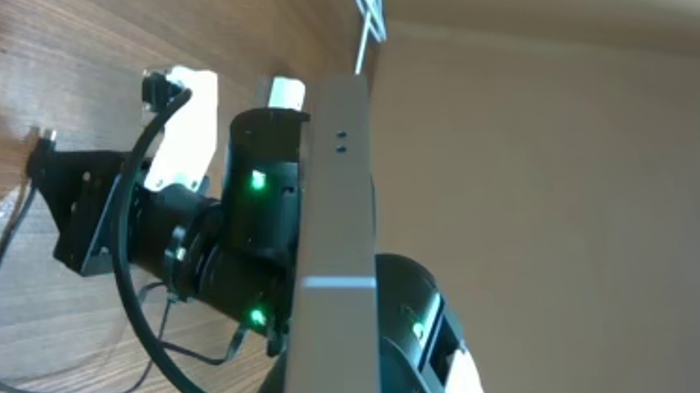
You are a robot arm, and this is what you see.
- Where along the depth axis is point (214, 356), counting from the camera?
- Approx. 72.7 cm.
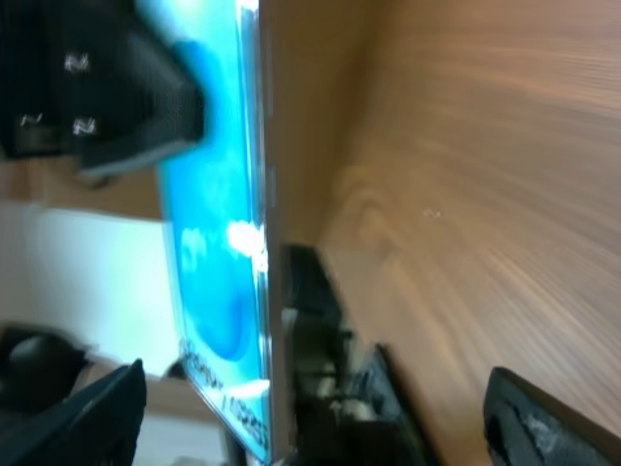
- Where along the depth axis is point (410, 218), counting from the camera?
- Approx. 54.7 cm.
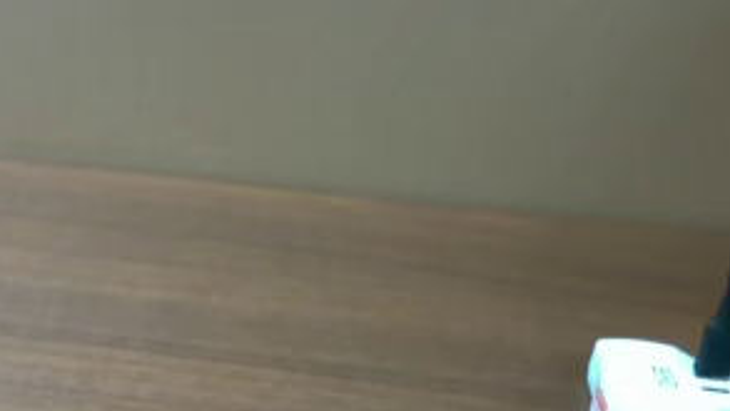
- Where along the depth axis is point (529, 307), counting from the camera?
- Approx. 50.1 cm.
